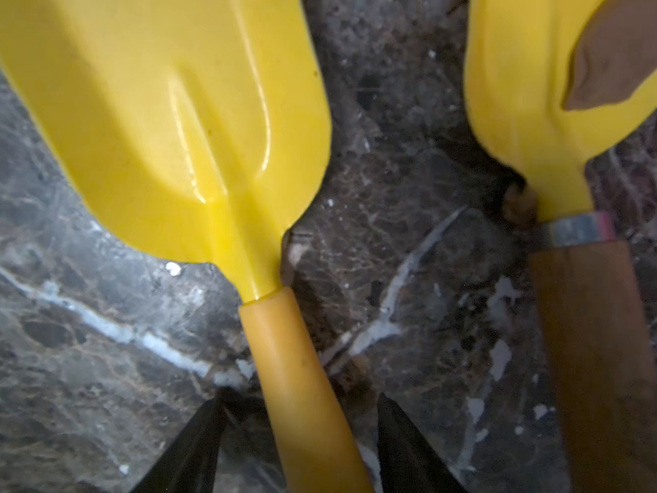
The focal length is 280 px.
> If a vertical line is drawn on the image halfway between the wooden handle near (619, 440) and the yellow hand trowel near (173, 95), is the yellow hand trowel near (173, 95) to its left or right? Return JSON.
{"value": "left"}
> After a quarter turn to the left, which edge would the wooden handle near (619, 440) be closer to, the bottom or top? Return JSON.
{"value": "top"}
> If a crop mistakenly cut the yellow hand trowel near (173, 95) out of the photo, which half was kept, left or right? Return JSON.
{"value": "right"}
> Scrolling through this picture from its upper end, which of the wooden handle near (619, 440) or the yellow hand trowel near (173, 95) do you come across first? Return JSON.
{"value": "the yellow hand trowel"}
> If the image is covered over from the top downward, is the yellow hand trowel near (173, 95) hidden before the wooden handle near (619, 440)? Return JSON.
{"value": "yes"}
